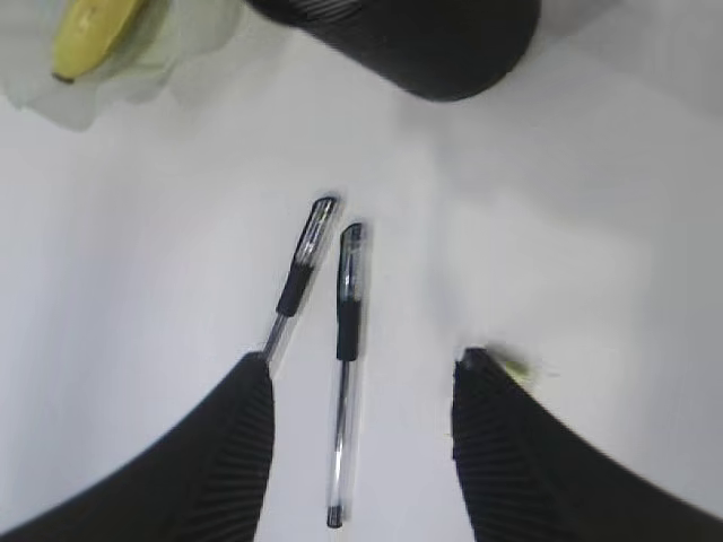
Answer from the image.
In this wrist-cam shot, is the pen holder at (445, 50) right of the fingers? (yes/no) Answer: yes
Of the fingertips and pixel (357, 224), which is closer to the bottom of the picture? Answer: the fingertips
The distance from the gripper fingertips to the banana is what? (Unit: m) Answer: about 0.309 m
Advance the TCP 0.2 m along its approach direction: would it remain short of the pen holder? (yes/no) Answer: no
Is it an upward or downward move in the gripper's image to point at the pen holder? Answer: up
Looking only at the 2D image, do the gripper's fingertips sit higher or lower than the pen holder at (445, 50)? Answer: lower
